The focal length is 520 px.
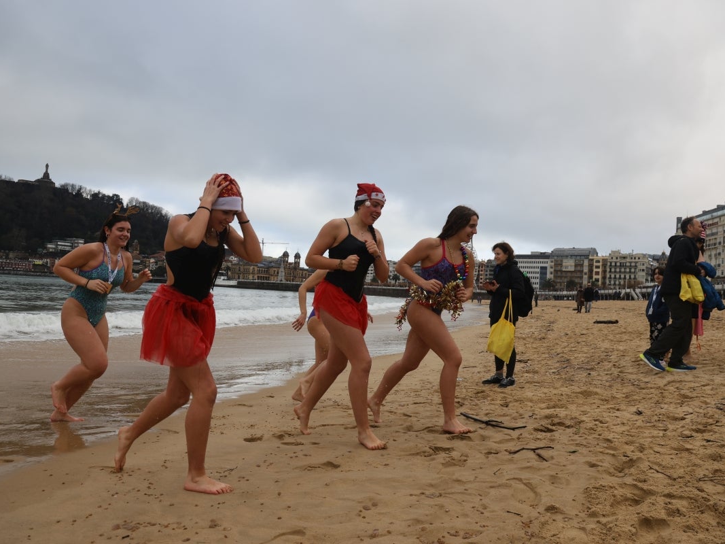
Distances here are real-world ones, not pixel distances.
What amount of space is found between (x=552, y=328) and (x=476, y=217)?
1633 cm

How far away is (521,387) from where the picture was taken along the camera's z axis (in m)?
7.02

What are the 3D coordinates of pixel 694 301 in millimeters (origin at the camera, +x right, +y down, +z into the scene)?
(4558, 407, 7202)

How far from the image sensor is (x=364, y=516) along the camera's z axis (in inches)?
112

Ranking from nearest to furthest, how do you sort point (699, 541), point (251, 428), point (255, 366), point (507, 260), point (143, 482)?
point (699, 541) < point (143, 482) < point (251, 428) < point (507, 260) < point (255, 366)

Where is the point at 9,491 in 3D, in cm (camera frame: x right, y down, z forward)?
(-213, 132, 316)

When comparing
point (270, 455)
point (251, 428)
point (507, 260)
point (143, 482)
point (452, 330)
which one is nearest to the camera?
point (143, 482)

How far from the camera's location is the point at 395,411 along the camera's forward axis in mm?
5672

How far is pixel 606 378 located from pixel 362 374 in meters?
4.66

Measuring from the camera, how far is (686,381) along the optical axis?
649 cm

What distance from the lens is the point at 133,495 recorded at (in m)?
3.12

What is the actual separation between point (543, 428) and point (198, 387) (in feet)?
10.2

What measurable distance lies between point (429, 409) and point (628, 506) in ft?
9.48

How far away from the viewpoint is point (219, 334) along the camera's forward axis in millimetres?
15223

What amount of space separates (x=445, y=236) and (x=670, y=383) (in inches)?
150

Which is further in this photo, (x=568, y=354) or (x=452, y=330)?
(x=452, y=330)

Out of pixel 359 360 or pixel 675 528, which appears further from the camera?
pixel 359 360

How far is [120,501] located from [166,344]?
0.92 m

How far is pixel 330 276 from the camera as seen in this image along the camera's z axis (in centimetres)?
442

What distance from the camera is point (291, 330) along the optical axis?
1829cm

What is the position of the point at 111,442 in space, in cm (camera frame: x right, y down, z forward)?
(-206, 140, 432)

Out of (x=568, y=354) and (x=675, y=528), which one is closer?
(x=675, y=528)

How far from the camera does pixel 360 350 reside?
4262 mm
